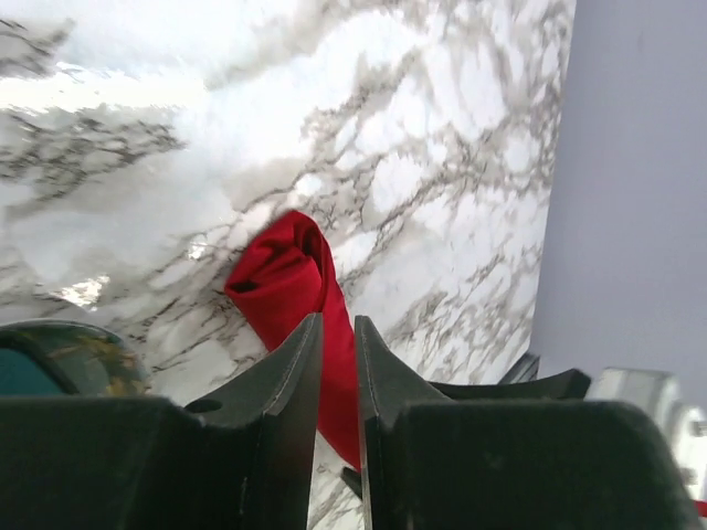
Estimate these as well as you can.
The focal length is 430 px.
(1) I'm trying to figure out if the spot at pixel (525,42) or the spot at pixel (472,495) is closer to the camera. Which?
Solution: spot at pixel (472,495)
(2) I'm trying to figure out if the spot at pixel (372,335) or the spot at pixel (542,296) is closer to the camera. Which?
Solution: spot at pixel (372,335)
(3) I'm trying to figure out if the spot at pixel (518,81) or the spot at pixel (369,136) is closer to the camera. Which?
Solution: spot at pixel (369,136)
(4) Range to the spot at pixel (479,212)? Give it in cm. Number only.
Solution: 45.8
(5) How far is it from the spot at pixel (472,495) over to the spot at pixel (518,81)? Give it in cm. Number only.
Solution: 51.0
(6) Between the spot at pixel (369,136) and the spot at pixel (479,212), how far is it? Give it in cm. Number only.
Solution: 20.6
